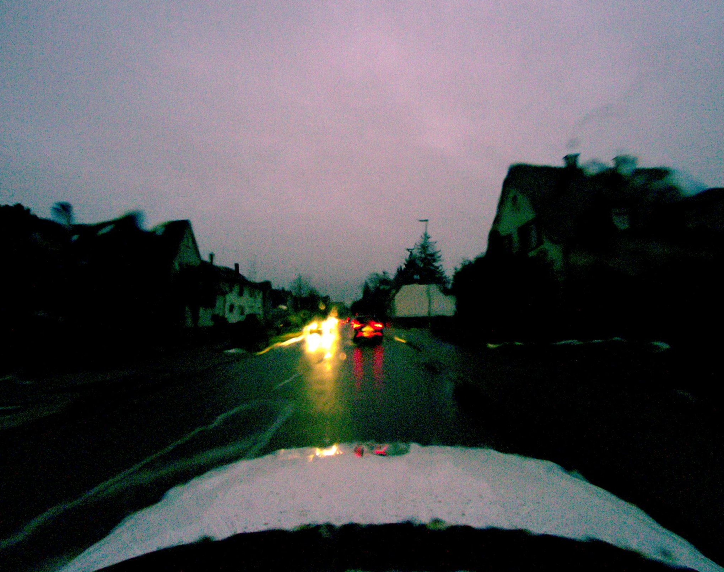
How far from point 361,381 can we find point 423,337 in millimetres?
14210

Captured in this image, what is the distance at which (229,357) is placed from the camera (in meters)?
15.3

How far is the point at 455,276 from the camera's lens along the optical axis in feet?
53.9

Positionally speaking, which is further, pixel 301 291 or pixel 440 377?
pixel 301 291

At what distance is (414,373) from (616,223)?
48.6 feet

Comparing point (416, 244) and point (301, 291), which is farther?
point (301, 291)

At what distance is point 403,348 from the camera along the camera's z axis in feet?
200

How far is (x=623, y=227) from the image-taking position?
16.7m

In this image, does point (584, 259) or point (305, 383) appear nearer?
point (305, 383)

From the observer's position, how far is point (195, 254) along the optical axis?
3017 centimetres

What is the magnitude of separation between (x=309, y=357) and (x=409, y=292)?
163 feet

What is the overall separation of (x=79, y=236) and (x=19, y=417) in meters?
27.3

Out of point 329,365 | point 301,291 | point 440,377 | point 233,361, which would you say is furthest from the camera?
point 301,291

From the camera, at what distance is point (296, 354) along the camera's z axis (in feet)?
50.2

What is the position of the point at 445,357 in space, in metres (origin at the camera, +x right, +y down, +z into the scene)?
(3.00, 2.56, 12.06)

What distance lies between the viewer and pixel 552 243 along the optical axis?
17.4 meters

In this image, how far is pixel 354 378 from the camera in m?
8.58

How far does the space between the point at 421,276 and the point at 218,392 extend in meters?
57.3

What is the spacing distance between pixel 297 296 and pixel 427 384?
64.0 metres

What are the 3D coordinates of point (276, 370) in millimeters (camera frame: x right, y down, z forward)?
(-2564, 2535, 10305)

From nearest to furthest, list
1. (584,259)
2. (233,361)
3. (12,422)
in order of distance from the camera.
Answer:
(12,422)
(233,361)
(584,259)

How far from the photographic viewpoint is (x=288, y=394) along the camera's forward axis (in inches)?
273

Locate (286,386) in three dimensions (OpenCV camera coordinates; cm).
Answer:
(-172, 229, 786)
